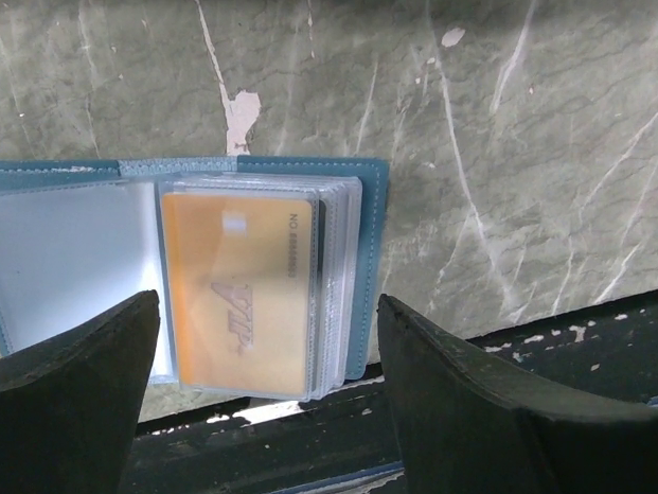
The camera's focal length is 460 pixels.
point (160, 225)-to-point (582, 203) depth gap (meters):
0.037
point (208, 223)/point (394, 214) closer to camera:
point (208, 223)
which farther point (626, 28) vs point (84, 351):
point (626, 28)
